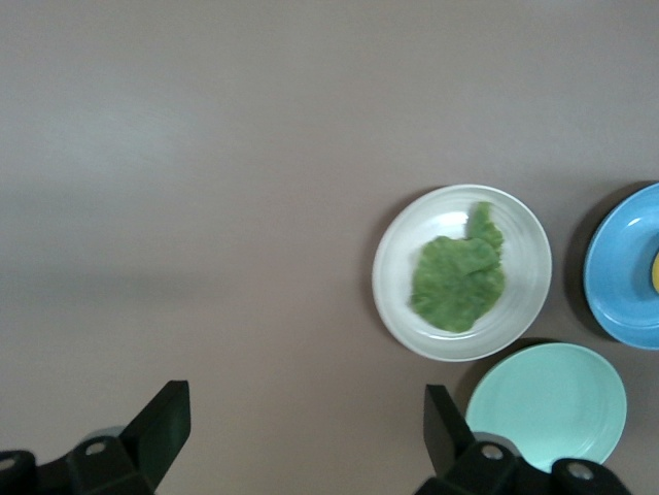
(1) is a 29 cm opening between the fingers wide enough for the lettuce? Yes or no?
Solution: Yes
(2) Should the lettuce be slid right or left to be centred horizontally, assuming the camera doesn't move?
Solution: Left
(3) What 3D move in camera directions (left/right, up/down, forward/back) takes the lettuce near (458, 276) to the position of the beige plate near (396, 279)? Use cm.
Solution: 6.8 cm left; 0.3 cm down; 0.1 cm back
